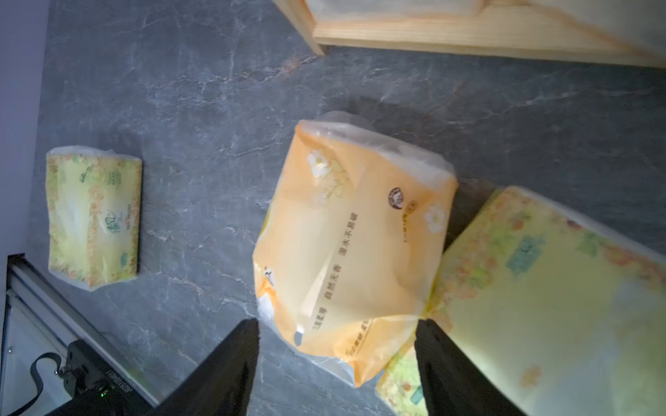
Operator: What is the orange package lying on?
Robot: It is lying on a dark grey surface with a marble-like pattern.
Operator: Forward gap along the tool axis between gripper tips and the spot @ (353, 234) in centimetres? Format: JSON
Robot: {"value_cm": 4.0}
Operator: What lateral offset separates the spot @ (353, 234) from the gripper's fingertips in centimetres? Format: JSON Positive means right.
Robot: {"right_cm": 0.5}
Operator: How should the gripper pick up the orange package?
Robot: It should close gently around the sides so the soft plastic wrapping is not torn or crushed.
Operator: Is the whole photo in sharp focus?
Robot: No, parts of the photo look soft and blurry, especially towards the right side.
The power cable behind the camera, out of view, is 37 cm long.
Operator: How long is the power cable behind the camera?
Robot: The power cable is 37 cm long.
